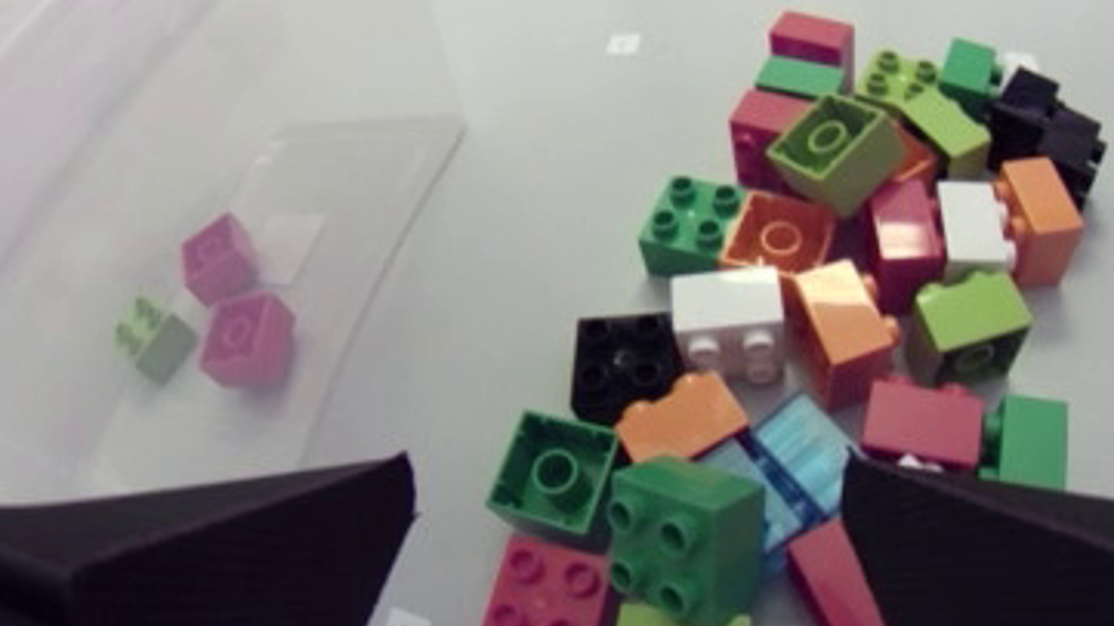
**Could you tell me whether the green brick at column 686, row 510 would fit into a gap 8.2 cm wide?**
yes

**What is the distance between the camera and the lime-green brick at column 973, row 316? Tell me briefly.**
About 17.9 cm from the camera.

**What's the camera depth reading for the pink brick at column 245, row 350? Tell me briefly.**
Around 20.0 cm.

